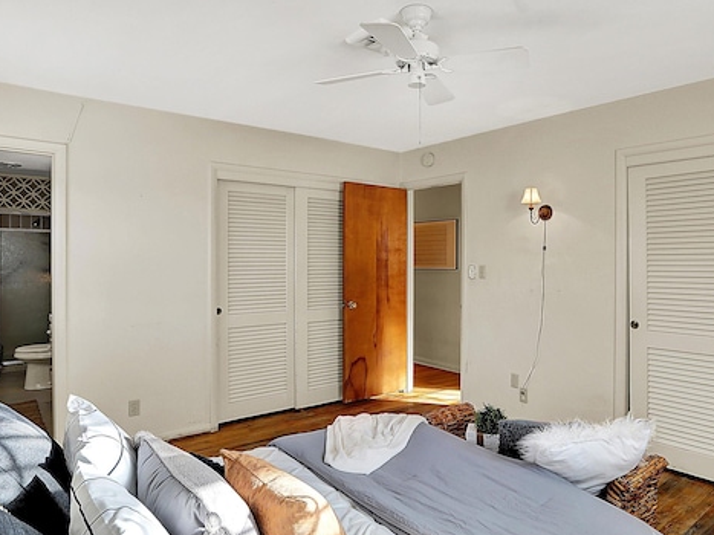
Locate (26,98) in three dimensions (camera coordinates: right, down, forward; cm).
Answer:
(-206, -106, 351)

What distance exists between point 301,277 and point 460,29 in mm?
2792

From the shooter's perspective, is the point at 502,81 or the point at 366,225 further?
the point at 366,225

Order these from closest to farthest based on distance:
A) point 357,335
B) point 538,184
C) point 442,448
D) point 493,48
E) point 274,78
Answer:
point 442,448, point 493,48, point 274,78, point 538,184, point 357,335

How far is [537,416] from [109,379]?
10.2 ft

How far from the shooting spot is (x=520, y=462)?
1.99 meters

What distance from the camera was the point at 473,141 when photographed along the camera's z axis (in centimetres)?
451

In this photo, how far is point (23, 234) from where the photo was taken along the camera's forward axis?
20.5ft

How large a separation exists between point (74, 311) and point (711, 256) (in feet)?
13.4

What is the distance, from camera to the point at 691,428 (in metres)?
3.18

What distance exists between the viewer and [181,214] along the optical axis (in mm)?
4069

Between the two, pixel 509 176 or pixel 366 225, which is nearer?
pixel 509 176

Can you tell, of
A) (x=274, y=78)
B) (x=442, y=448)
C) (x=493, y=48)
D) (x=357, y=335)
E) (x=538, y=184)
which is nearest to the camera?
(x=442, y=448)

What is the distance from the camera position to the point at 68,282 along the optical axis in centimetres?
364

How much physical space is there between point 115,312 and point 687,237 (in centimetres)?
382

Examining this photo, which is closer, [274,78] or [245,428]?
[274,78]

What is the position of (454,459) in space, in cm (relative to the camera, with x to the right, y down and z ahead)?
(39, 75, 205)

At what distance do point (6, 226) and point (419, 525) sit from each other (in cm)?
615

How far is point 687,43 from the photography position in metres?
2.57

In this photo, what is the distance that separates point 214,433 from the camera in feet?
13.7

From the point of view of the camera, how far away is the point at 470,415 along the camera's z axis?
8.96 feet

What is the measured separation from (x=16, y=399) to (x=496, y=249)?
4.58m

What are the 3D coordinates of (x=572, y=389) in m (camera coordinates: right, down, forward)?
(1.57, 0.88, 3.75)
